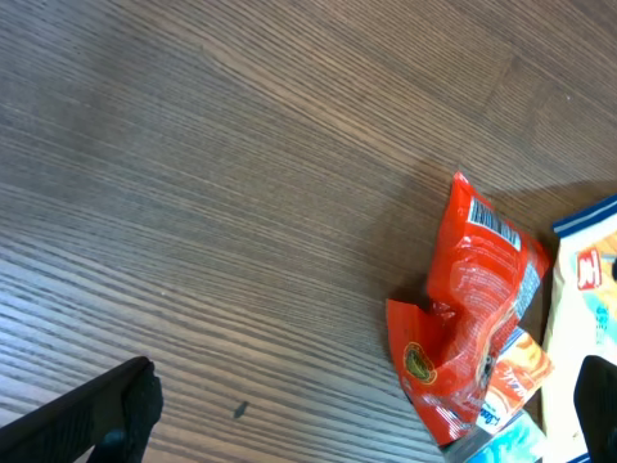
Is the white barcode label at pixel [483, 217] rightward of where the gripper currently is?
Yes

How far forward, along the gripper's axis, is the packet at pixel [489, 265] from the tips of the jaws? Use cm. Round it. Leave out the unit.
14

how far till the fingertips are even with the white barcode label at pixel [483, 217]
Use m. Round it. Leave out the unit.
0.16

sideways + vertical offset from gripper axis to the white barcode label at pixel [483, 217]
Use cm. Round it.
right: 7, then down: 3

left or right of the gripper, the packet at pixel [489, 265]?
right

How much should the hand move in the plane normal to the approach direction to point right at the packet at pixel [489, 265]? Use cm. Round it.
right: 7, then down: 5

